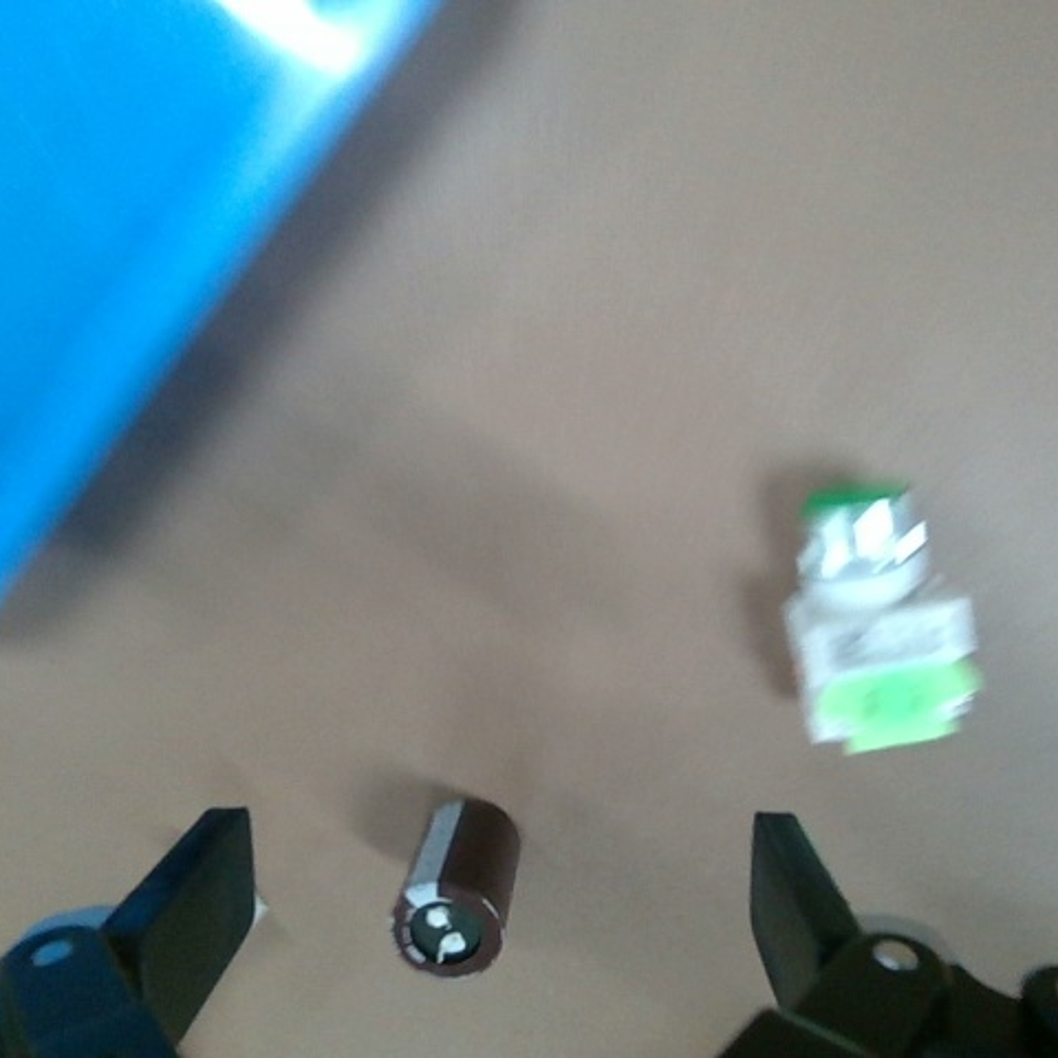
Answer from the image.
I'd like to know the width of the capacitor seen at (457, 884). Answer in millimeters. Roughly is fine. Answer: 27 millimeters
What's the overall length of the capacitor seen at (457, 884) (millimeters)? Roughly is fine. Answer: 50 millimeters
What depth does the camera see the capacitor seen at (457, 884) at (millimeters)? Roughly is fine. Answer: 217 millimeters
